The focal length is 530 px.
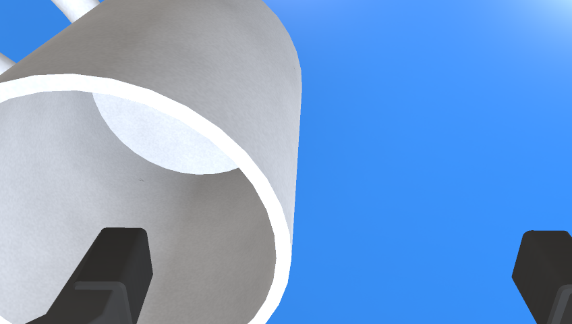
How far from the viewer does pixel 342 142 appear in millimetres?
192

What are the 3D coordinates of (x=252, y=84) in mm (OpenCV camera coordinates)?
(-7, -17, 116)

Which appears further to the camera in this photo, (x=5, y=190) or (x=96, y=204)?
(x=96, y=204)

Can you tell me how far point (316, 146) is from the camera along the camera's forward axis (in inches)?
7.60

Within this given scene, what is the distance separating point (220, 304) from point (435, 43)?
10.6 centimetres

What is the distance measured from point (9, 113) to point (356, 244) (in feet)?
0.452

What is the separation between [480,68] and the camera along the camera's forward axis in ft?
0.574

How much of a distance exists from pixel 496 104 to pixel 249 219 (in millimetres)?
94

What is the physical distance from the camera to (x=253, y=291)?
0.124m

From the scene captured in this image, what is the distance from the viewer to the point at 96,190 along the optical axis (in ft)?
0.547

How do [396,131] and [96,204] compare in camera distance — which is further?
[396,131]

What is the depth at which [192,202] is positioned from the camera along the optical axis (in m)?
0.181

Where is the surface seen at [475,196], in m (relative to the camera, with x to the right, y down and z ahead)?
(0.072, 0.013, 0.201)

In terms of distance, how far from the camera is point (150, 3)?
12.8 cm

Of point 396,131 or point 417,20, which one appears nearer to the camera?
point 417,20

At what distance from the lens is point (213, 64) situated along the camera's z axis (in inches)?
4.30

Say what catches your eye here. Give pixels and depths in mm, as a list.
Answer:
- mug (154,156): 194 mm

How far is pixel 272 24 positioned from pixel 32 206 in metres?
0.085
